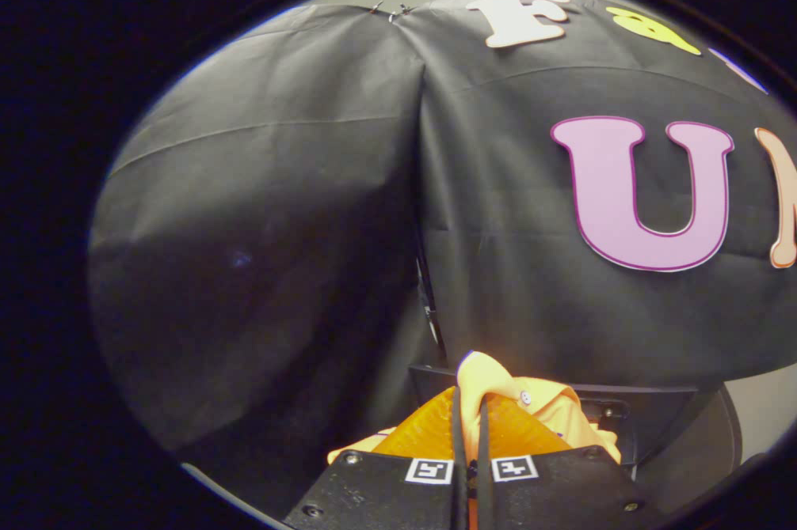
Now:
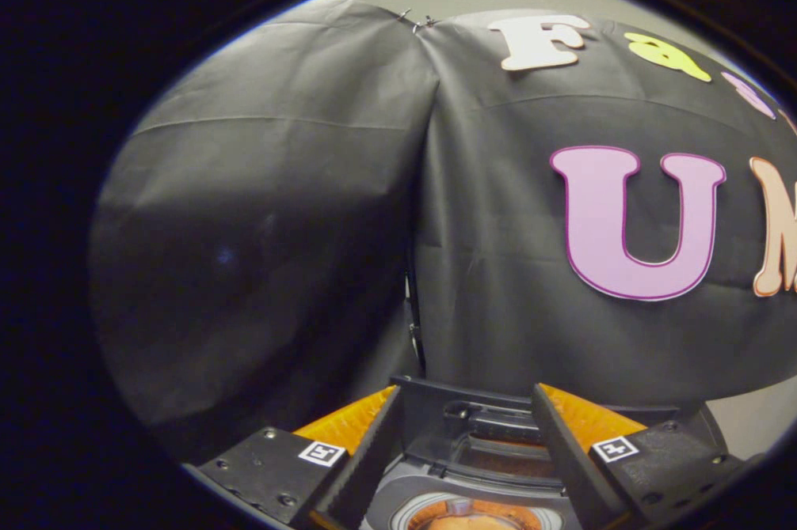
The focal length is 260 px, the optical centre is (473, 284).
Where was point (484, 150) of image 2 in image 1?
[481, 128]
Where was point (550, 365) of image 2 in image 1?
[567, 342]
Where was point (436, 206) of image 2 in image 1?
[439, 190]
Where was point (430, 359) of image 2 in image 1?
[449, 343]
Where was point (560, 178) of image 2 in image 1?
[563, 150]
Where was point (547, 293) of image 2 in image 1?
[561, 269]
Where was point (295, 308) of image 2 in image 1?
[309, 309]
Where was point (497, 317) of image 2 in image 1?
[513, 296]
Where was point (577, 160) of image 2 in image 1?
[579, 131]
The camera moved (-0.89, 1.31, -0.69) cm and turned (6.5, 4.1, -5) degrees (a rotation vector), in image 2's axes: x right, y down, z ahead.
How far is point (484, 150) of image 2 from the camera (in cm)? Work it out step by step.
Match in image 1: (481, 128)
Lens distortion: too large to triangulate
Depth by eye ≈ 41.1 cm
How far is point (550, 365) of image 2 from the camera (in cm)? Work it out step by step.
Match in image 1: (567, 342)
Lens distortion: too large to triangulate
Depth by eye ≈ 46.2 cm
